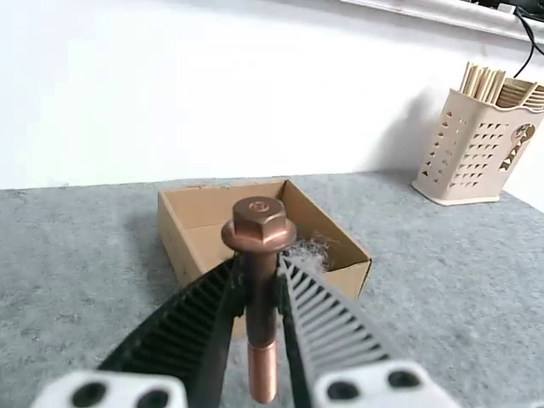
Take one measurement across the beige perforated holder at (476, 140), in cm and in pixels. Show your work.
Physical span ≈ 15.2 cm
Edges: (455, 204), (495, 106)
Apparent span = √((495 - 455)² + (204 - 106)²) = 106 px
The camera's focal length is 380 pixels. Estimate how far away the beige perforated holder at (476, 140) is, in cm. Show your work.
Distance from the camera = focal length × physical span / apparent span = 380 × 15.2 / 106 = 54.5 cm
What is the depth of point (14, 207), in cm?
39.6
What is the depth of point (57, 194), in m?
0.43
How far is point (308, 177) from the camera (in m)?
0.58
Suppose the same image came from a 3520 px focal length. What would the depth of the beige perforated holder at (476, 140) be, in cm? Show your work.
Distance from the camera = focal length × physical span / apparent span = 3520 × 15.2 / 106 = 504.8 cm
